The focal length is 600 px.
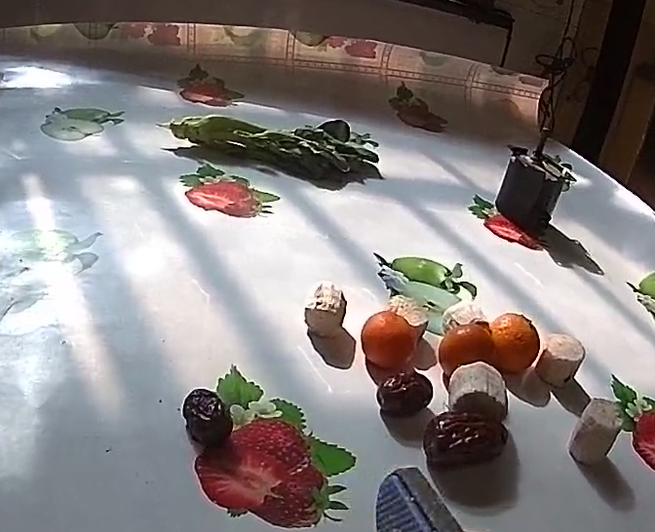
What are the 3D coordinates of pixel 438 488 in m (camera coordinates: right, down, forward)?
(0.056, 0.103, 0.268)

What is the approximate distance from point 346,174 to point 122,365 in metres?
0.316

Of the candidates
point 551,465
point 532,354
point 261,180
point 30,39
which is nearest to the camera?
point 551,465

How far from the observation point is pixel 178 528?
0.217 meters

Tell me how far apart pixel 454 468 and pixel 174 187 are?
297mm

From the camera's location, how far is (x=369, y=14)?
1.335m

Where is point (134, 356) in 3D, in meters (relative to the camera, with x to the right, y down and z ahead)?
(-0.098, 0.046, 0.292)

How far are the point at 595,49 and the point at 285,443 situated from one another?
1558 millimetres

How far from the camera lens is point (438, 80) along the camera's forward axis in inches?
29.94

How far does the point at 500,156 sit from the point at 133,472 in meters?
0.608

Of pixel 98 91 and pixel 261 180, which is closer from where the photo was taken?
pixel 261 180

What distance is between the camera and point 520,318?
355 mm

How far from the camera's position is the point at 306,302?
366 millimetres

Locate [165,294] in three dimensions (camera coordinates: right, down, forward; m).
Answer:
(-0.094, 0.017, 0.339)

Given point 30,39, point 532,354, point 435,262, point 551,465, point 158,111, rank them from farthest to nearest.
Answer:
1. point 30,39
2. point 158,111
3. point 435,262
4. point 532,354
5. point 551,465

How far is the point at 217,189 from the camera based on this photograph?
46.8 centimetres

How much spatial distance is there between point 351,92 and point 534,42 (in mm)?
1004

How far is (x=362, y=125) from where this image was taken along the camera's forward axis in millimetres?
678

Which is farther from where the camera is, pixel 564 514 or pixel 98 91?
pixel 98 91

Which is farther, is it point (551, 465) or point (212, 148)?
point (212, 148)

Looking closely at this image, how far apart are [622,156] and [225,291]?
1352 millimetres

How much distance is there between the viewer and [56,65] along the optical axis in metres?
0.648

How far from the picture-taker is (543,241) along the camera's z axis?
1.757 ft
